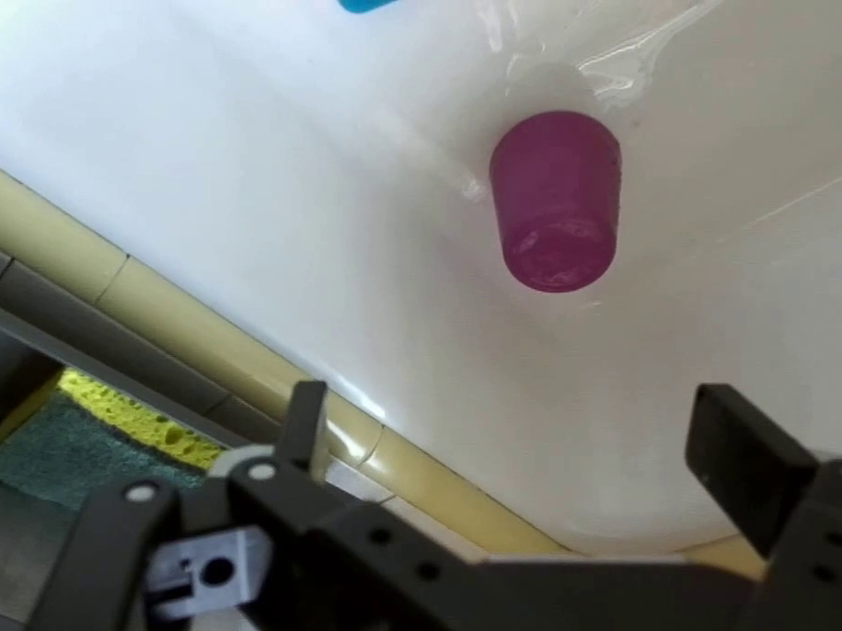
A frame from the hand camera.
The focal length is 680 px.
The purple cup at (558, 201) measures 6.5 centimetres across.
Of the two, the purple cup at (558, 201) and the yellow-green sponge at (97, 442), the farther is the purple cup.
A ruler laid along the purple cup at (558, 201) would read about 10.4 centimetres.
